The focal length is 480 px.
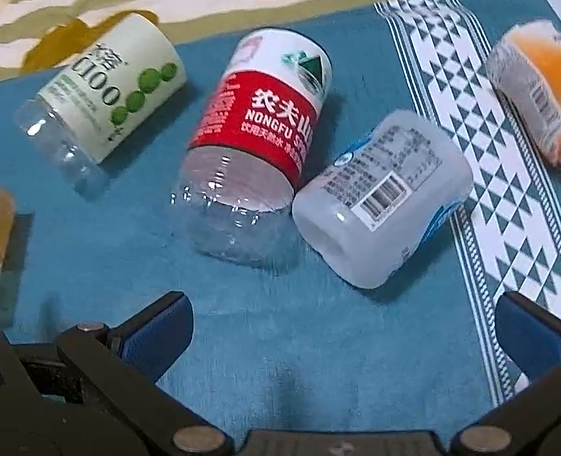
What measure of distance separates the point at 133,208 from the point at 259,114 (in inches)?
4.29

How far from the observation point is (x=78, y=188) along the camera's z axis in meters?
0.31

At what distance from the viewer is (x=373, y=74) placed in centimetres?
31.4

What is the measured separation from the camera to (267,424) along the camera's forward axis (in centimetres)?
23.0

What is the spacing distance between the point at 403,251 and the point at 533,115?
118 mm

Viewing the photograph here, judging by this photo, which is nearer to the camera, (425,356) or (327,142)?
(425,356)

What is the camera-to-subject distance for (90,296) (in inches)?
10.77

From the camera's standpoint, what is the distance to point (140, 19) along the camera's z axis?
0.28 m

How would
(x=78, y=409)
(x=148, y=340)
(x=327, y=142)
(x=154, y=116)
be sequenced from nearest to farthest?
(x=78, y=409)
(x=148, y=340)
(x=327, y=142)
(x=154, y=116)

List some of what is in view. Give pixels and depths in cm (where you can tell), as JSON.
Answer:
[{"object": "orange wrapped cup", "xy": [556, 106], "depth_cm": 23.0}, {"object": "clear white cup", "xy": [382, 198]}, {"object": "red-label cup", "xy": [257, 148], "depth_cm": 23.1}]

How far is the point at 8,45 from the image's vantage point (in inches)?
27.40

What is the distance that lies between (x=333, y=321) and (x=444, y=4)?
0.887ft

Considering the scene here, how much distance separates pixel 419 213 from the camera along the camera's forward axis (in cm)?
21.4

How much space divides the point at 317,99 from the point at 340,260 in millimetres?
93

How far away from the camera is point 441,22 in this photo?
0.33 m

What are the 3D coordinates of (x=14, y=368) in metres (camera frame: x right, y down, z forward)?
(-0.048, 0.026, 0.076)

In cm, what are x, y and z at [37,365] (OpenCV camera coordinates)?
(-4.9, 2.8, 8.6)

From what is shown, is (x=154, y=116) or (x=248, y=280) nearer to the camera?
(x=248, y=280)
